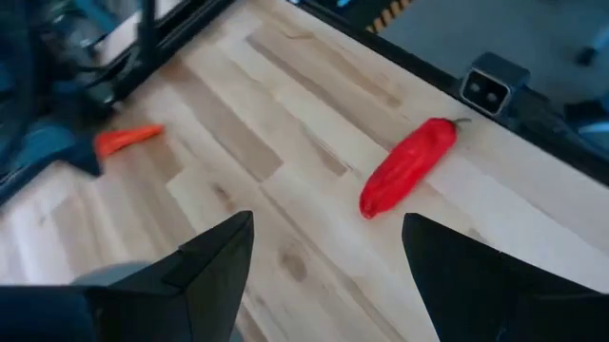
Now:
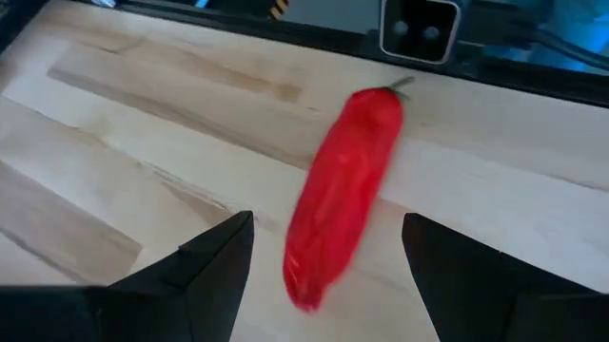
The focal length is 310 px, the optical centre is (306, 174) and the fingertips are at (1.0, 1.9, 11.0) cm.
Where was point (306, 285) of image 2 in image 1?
[369, 207]
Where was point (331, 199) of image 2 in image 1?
[396, 172]
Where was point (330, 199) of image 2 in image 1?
[395, 172]
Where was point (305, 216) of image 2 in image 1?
[380, 175]
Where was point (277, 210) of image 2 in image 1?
[364, 168]
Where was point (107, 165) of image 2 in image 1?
[271, 110]
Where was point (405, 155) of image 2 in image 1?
[450, 162]
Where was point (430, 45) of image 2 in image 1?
[490, 103]
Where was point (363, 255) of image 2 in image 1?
[402, 207]
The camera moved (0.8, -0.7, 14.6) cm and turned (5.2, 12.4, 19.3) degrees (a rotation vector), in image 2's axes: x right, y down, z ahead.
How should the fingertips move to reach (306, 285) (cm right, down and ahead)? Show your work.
In image 1: (369, 207)
Lens distortion: small
Without the rotation = (369, 207) rotated by (-5.2, -12.4, -19.3) degrees = (314, 223)
Disparity in y = 223 - 285 = -62 px
Pixels from centre = 223 - 174 = 49 px
Depth = (focal length · move down - pixels from centre · move ahead) / disparity = (310 · (-0.7) - 49 · 14.6) / (-62) = (-217 - 715.4) / (-62) = -932.4 / (-62) = 15.0 cm
Right of the camera = (x - centre x) · depth / focal length = (306 - 306) · 15.0 / 310 = 0.0 cm
Down from the camera = (y - centre y) · depth / focal length = (285 - 174) · 15.0 / 310 = 5.4 cm
From the fingertips = (right, down, depth) - fingertips = (0.0, 5.4, 15.0) - (1.0, 1.9, 11.0) = (-1.0, 3.5, 4.0) cm
Would the fingertips close on that exact spot? no
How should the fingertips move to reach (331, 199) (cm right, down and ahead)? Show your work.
In image 1: (396, 172)
Lens distortion: small, but the point shifts too little to triangulate reliably
Estimated depth ≈ 15.5 cm
Right of the camera = (x - centre x) · depth / focal length = (331 - 306) · 15.5 / 310 = 1.2 cm
Down from the camera = (y - centre y) · depth / focal length = (199 - 174) · 15.5 / 310 = 1.2 cm
From the fingertips = (right, down, depth) - fingertips = (1.2, 1.2, 15.5) - (1.0, 1.9, 11.0) = (0.2, -0.7, 4.5) cm
Would the fingertips close on that exact spot? no
